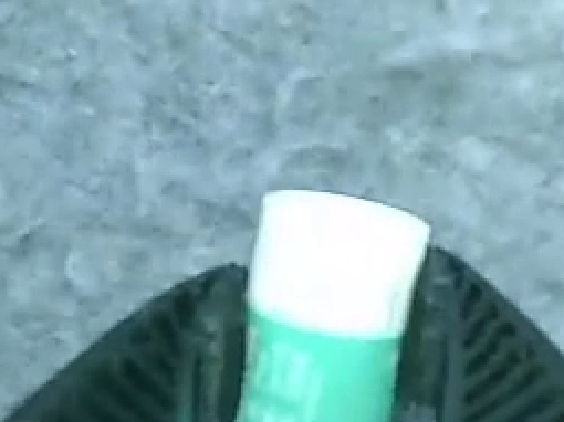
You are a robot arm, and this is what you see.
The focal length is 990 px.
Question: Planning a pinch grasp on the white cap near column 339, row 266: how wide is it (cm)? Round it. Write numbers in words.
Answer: two centimetres

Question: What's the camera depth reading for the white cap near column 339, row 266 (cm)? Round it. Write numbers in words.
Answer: twelve centimetres

